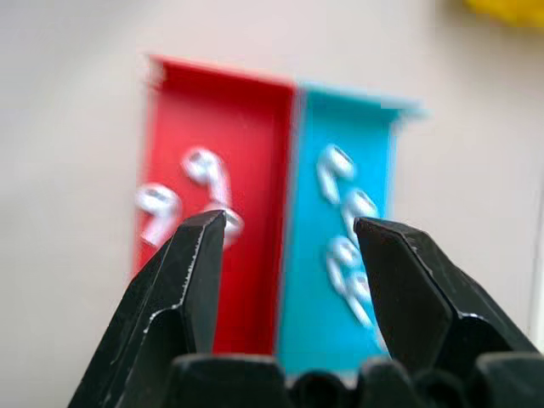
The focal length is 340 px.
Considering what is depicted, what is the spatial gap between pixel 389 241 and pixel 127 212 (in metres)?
0.114

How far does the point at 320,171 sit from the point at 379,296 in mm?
95

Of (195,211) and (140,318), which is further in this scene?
(195,211)

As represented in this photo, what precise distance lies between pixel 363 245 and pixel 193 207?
0.296ft

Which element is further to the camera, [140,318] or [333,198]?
[333,198]

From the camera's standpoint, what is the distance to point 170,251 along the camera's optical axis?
0.071 metres

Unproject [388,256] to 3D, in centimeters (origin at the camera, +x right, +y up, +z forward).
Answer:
(2.9, -1.3, 8.1)

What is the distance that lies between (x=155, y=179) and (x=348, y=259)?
0.341ft

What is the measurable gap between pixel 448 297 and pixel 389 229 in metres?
0.023

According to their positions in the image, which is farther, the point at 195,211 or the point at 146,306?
the point at 195,211

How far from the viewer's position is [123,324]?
59 mm

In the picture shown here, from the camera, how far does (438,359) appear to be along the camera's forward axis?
63 millimetres

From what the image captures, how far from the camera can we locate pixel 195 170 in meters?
0.161

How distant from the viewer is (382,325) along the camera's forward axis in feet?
0.268

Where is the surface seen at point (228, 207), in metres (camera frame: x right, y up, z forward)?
(-0.019, -0.002, 0.165)

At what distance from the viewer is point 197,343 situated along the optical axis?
6.5 cm

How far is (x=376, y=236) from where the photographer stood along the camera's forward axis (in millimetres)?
89

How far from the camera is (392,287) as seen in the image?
0.257 ft

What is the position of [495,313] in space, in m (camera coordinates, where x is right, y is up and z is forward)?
(0.042, -0.020, 0.061)

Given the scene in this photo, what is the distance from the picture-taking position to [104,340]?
5.7 centimetres
